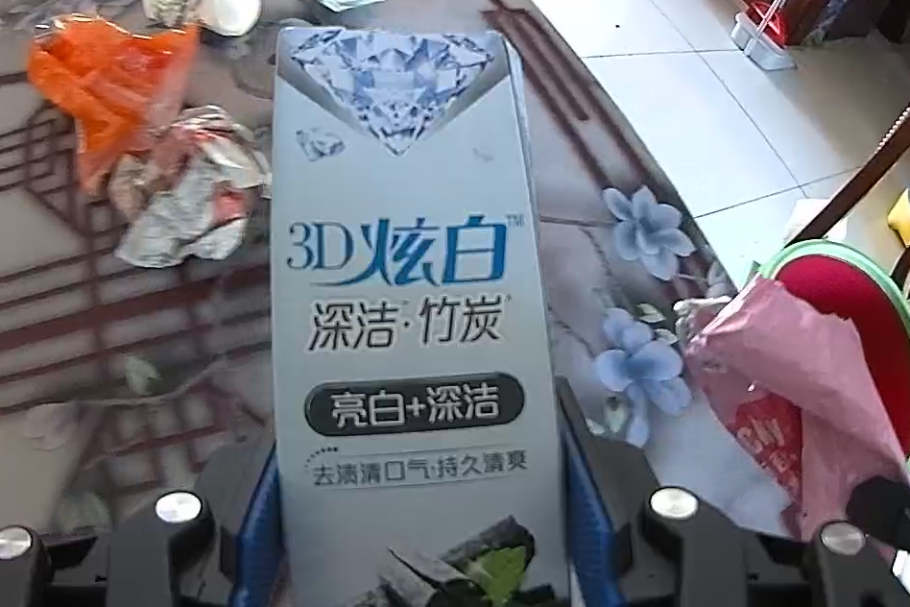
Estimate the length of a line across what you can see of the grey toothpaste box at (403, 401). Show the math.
Physical size ≈ 4.7 cm
Opposite edges: (275, 413), (553, 388)
Apparent size = √((553 - 275)² + (413 - 388)²) = 279 px
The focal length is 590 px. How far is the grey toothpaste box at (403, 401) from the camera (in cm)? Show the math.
Depth = focal length × physical size / apparent size = 590 × 4.7 / 279 = 9.9 cm
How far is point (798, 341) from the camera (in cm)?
14.5
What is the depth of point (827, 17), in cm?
191.6
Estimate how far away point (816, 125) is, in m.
1.734
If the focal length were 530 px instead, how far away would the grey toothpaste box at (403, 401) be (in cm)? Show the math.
Depth = focal length × physical size / apparent size = 530 × 4.7 / 279 = 8.9 cm
